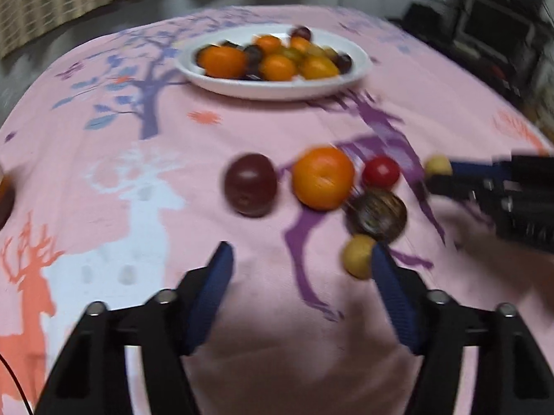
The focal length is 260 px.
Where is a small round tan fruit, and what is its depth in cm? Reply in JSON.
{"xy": [357, 255], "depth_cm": 13.7}
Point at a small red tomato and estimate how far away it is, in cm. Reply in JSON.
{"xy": [382, 170], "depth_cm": 17.9}
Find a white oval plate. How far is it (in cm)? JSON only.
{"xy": [299, 89], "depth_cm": 23.2}
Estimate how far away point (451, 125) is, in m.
0.274
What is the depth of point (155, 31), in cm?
42.6
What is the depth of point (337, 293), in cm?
13.9
